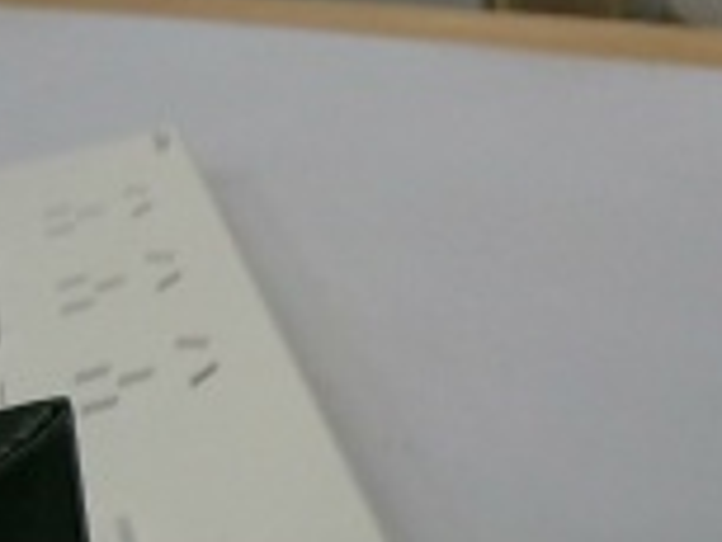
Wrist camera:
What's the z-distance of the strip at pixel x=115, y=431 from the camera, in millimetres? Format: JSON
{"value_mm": 220}
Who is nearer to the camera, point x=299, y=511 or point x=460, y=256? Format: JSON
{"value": "point x=299, y=511"}
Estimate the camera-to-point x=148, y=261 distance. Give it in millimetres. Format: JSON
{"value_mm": 281}
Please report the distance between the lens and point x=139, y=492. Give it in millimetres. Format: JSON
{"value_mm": 203}
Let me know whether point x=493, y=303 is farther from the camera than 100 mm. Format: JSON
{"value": true}
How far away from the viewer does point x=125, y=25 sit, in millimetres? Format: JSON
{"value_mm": 536}
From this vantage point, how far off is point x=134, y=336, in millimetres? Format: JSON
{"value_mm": 251}
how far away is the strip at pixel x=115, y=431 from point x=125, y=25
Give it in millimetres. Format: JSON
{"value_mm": 357}
